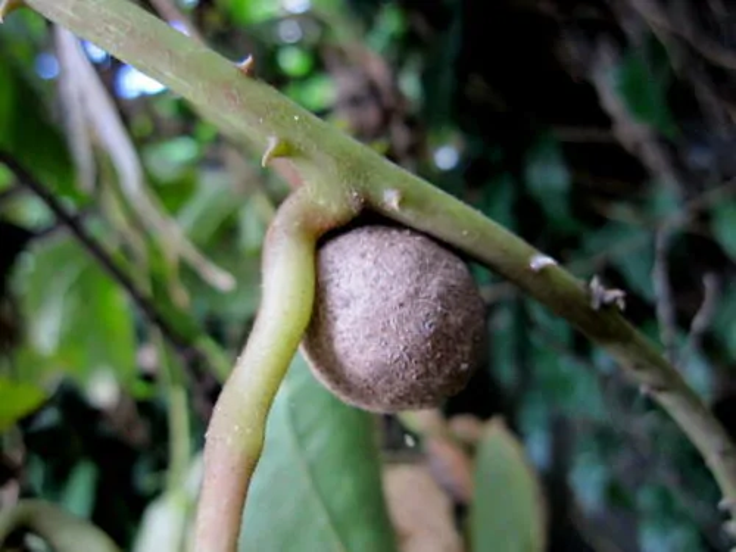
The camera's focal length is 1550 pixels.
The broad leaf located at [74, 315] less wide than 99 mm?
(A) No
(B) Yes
(B)

